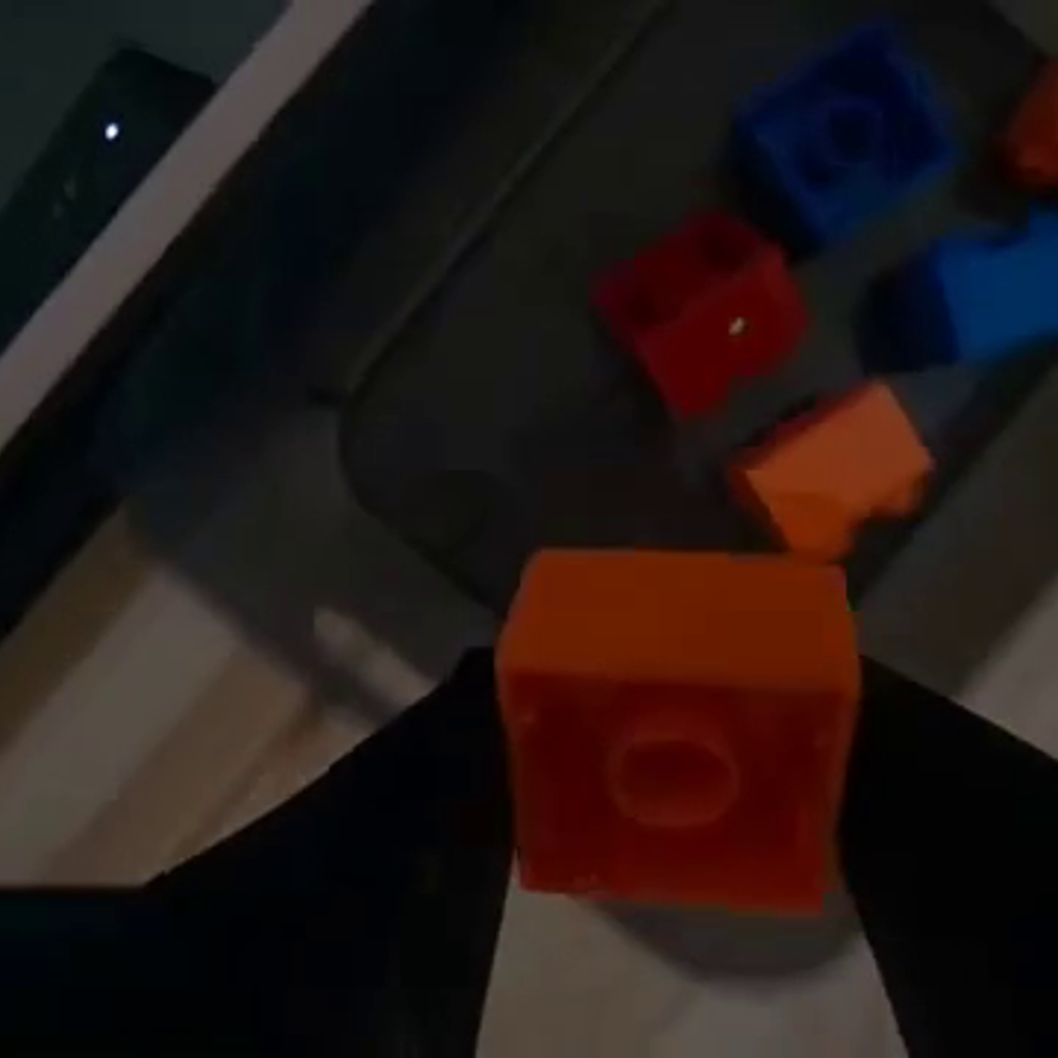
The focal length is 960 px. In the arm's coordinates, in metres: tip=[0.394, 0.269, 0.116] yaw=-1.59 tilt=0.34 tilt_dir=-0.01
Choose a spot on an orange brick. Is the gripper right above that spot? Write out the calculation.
Orange brick: at (677, 650)
Where the gripper would land: (682, 703)
Gap right in the picture ~ -0.002 m
Gap up in the picture ~ 0.009 m
Picture right, in the arm's axes = (cos(yaw), sin(yaw)) = (cos(-1.59), sin(-1.59)) = (-0.019, -1.000)
Picture up, in the arm's axes = (-sin(yaw), cos(yaw)) = (1.000, -0.019)
Move = gap right * picture right + gap up * picture up = -0.002 * (-0.019, -1.000) + 0.009 * (1.000, -0.019) = (0.009, 0.002) m
New position = tip + move = (0.394, 0.269) + (0.009, 0.002) = (0.403, 0.271) m
Distance to move = sqrt(0.009**2 + 0.002**2) = 0.009 m
Lined up (within 0.02 m)? 0.009 < 0.02, so yes
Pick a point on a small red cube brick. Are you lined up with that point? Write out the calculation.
Small red cube brick: at (700, 304)
Where the gripper would land: (682, 703)
Gap right in the picture ~ 0.010 m
Gap up in the picture ~ 0.062 m
Picture right, in the arm's axes = (cos(yaw), sin(yaw)) = (cos(-1.59), sin(-1.59)) = (-0.019, -1.000)
Picture up, in the arm's axes = (-sin(yaw), cos(yaw)) = (1.000, -0.019)
Move = gap right * picture right + gap up * picture up = 0.010 * (-0.019, -1.000) + 0.062 * (1.000, -0.019) = (0.062, -0.011) m
New position = tip + move = (0.394, 0.269) + (0.062, -0.011) = (0.456, 0.258) m
Distance to move = sqrt(0.062**2 + (-0.011)**2) = 0.063 m
Lined up (within 0.02 m)? 0.063 >= 0.02, so no
